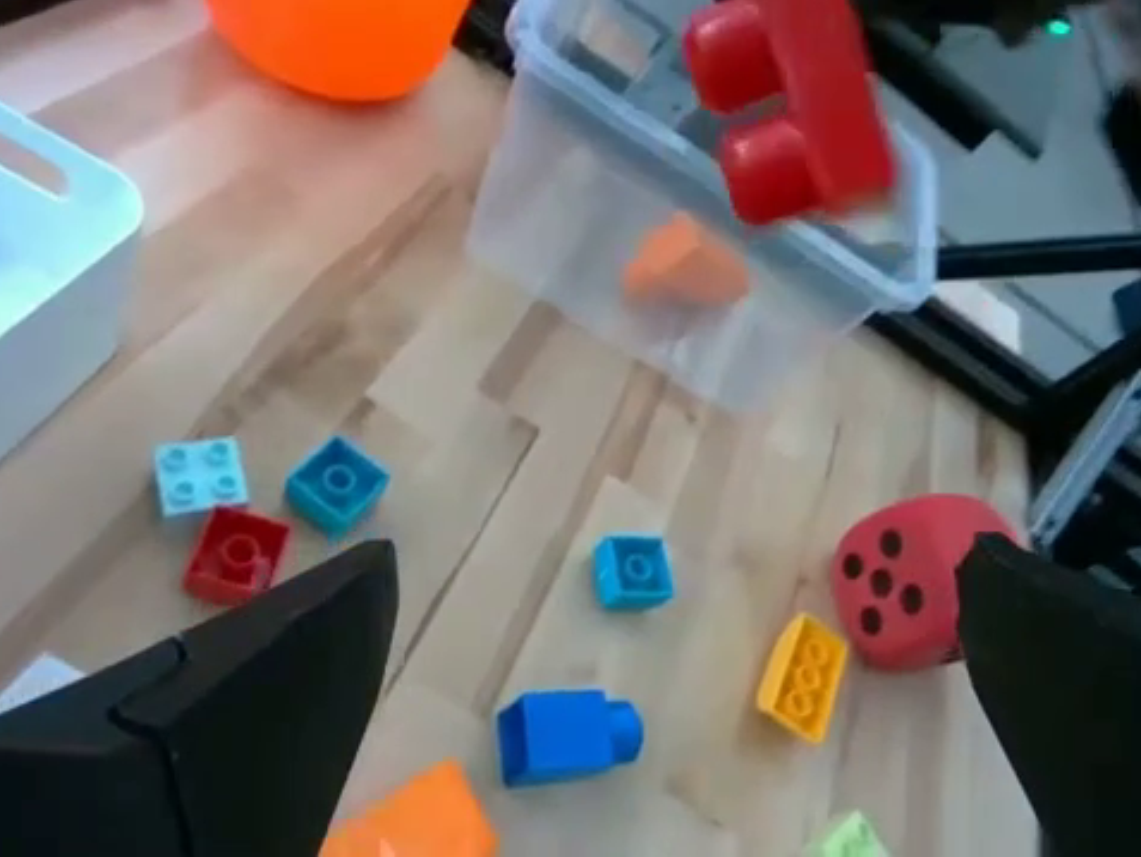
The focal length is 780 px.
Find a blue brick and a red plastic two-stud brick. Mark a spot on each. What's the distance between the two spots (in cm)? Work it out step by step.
Blue brick: pixel (572, 728), depth: about 31.9 cm
Red plastic two-stud brick: pixel (242, 544), depth: about 31.0 cm
Gap in the image plane: about 15.3 cm
Depth gap = 31.9 - 31.0 = 0.9 cm
Straight-line distance = sqrt(gap in the image plane^2 + depth gap^2) = sqrt(15.3^2 + 0.9^2) = 15.3 cm
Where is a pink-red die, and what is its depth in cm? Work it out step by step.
Location: (907, 544)
Edge pixels: (868, 665), (947, 496)
Apparent span = sqrt((947 - 868)^2 + (665 - 496)^2) = 187 px
Real span: about 10.6 cm
Distance = focal length * real span / apparent span = 780 * 10.6 / 187 = 44.2 cm
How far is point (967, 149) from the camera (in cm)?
94.5
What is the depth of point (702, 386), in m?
0.493
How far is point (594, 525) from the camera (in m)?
0.416
